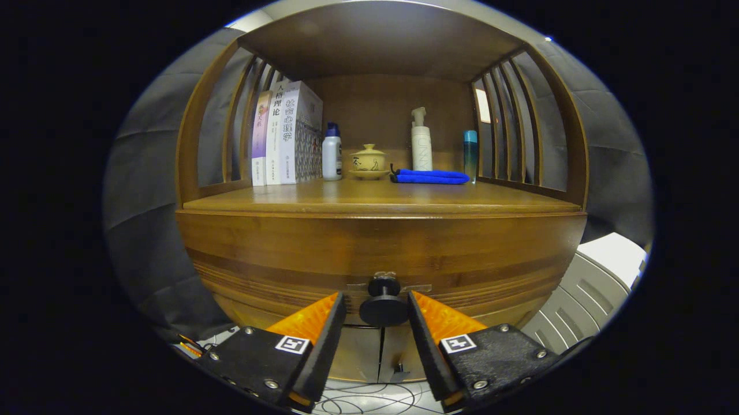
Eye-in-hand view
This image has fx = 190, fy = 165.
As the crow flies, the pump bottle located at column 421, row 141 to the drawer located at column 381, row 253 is 32.9 centimetres.
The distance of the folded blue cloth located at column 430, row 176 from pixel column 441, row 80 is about 39.3 centimetres.
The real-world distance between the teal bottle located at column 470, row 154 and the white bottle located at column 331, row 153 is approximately 30.8 centimetres.
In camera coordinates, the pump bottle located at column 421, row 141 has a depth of 37.4 centimetres.
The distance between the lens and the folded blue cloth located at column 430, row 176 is 31.7 centimetres.
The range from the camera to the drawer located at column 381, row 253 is 14.9 centimetres.
